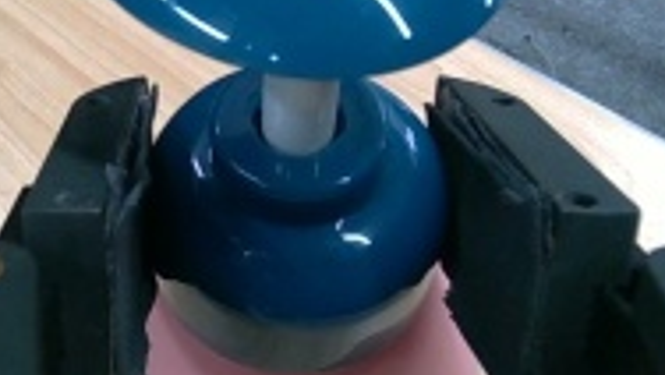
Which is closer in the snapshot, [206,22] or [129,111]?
[206,22]

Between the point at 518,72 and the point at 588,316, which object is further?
the point at 518,72

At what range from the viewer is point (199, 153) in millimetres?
81

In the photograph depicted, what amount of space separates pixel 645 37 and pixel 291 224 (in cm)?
143.4

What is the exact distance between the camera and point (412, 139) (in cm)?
8.8

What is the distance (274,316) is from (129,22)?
37.6cm

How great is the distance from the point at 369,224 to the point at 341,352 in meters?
0.015

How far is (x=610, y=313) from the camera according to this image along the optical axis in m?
0.077

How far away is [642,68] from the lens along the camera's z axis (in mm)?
1335

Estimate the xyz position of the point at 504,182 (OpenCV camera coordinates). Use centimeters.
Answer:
(1.7, -0.1, 8.3)

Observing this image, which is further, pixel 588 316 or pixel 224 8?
pixel 588 316

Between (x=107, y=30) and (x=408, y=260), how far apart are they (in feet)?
1.223

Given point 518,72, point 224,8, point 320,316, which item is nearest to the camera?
point 224,8

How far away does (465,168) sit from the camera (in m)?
0.090

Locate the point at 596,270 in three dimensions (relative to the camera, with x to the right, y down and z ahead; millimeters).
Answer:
(24, 7, 77)

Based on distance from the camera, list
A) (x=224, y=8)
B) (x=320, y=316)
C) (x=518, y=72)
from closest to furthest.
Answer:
(x=224, y=8), (x=320, y=316), (x=518, y=72)

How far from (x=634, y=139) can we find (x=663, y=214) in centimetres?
4.4

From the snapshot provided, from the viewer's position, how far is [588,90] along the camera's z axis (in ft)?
4.261

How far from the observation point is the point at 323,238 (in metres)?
0.076

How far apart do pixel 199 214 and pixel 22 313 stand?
0.024m

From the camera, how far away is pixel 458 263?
0.307ft

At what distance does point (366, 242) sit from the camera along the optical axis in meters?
0.078

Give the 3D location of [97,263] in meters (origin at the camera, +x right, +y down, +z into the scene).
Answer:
(-0.022, 0.007, 0.070)
